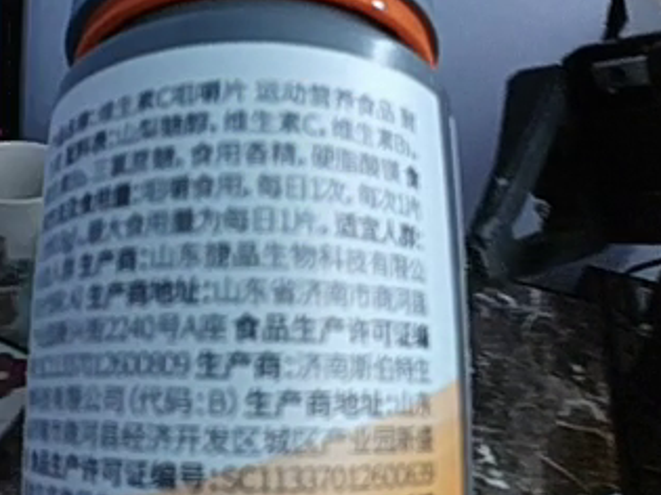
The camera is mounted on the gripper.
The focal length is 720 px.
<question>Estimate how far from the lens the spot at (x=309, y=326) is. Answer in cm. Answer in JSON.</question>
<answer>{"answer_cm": 6.3}</answer>
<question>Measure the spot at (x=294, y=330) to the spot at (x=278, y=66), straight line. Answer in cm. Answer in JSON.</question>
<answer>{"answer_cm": 2.5}</answer>
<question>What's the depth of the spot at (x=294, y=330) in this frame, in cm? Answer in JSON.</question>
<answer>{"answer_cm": 6.3}</answer>
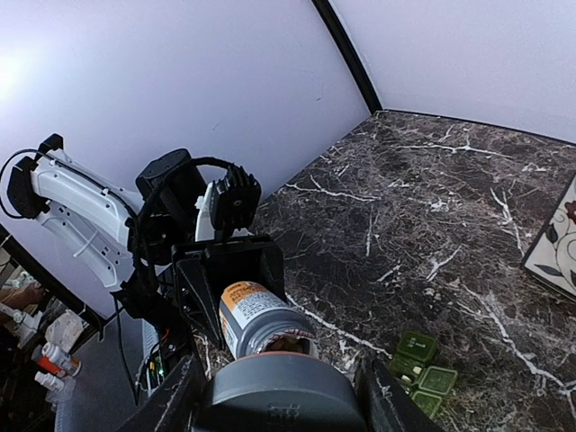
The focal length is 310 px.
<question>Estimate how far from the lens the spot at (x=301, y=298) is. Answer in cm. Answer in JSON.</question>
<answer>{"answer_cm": 46.8}</answer>
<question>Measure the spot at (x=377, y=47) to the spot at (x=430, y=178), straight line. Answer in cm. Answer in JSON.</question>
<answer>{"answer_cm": 40.2}</answer>
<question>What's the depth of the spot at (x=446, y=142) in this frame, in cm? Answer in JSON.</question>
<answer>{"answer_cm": 55.0}</answer>
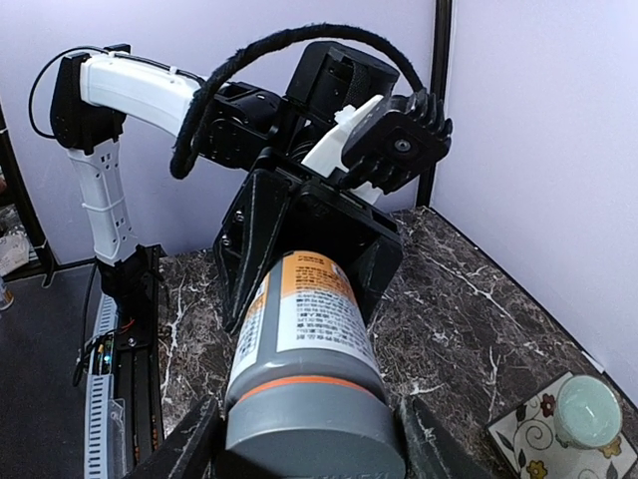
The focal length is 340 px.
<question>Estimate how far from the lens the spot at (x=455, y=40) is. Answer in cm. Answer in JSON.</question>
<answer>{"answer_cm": 68.0}</answer>
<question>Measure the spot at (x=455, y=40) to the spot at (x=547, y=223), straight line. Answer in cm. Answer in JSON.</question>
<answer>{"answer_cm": 48.0}</answer>
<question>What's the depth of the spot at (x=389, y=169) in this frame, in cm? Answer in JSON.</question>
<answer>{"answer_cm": 16.0}</answer>
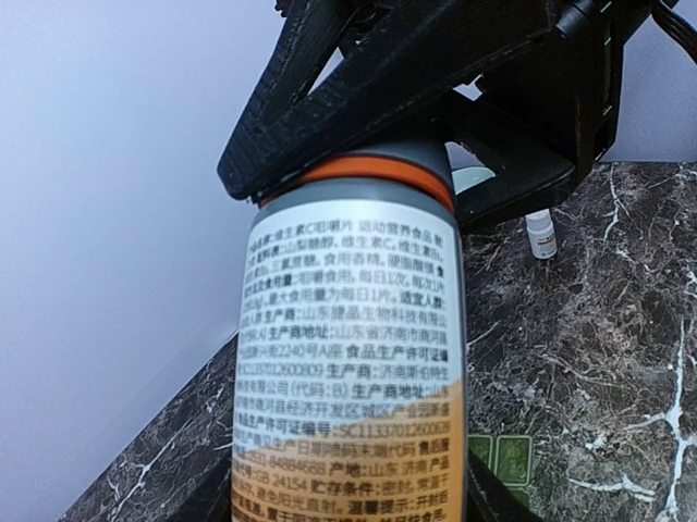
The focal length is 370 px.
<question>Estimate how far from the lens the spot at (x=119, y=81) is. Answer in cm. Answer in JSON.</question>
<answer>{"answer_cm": 46.6}</answer>
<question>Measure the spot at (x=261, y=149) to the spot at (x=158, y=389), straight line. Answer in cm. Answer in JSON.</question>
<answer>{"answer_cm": 59.3}</answer>
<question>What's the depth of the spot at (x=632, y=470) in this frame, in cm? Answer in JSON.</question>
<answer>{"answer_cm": 18.3}</answer>
